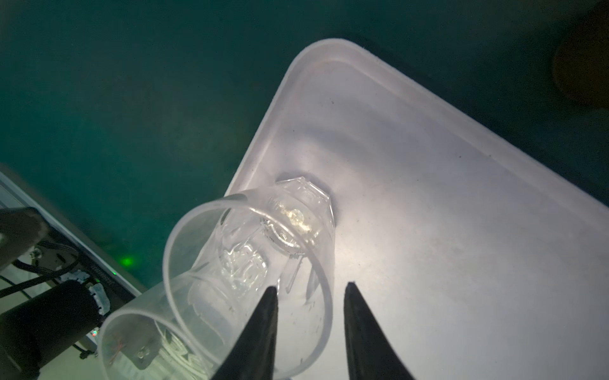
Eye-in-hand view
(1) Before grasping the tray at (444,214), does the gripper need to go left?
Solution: Nope
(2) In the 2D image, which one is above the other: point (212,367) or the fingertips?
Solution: The fingertips
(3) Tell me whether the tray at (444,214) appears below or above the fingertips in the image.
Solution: Above
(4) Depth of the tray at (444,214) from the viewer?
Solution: About 15.1 cm
